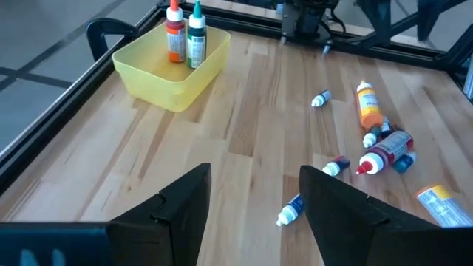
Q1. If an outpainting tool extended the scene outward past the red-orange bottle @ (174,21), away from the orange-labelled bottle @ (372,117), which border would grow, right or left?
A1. Left.

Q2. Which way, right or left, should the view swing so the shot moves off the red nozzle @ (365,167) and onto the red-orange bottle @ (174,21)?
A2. Left.

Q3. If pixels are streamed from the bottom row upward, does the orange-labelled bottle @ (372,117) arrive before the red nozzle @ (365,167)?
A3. No.

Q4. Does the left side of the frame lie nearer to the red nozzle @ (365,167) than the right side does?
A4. No.

